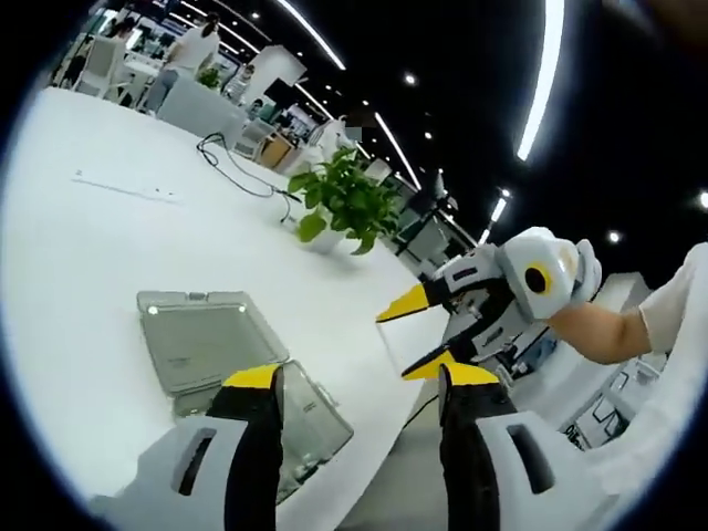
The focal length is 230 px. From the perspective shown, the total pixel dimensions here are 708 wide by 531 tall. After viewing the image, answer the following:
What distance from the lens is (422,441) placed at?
0.28 meters

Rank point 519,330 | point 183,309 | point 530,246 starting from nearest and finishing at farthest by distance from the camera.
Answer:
point 530,246, point 519,330, point 183,309

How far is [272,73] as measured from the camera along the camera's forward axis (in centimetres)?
315.3

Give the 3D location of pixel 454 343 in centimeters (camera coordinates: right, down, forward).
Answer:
(8.1, 6.8, 18.0)

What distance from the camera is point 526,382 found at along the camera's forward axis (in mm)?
1808

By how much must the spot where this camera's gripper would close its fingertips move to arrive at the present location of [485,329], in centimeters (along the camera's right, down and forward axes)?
(10.9, 0.0, 6.6)

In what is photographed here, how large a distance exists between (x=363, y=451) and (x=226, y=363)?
218mm

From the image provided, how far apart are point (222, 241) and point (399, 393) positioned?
1.534 feet

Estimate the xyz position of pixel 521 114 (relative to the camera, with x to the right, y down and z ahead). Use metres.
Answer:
(2.131, -1.965, 2.019)

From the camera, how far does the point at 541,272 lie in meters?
0.14

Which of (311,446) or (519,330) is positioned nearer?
(519,330)

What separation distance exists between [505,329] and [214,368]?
0.926 feet

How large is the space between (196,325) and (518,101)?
3.48 m

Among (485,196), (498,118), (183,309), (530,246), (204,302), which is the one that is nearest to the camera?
(530,246)

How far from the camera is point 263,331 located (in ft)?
0.90

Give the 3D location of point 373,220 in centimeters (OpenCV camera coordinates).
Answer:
(4.0, -12.3, 65.2)

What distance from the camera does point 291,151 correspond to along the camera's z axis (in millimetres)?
4155

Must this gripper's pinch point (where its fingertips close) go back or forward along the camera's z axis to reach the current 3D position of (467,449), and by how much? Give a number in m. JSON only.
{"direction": "back", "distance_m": 0.064}

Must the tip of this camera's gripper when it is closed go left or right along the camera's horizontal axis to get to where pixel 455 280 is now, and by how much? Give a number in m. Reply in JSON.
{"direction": "right", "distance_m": 0.082}

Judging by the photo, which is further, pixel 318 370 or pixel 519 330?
pixel 318 370

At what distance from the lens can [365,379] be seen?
39.3 centimetres

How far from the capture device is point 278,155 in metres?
4.15

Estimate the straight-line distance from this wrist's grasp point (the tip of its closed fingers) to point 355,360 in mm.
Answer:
333

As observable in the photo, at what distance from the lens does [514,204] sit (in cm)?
366.8

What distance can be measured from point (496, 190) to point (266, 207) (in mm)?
4610

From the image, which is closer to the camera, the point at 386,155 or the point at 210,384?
the point at 210,384

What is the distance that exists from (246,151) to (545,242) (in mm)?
3135
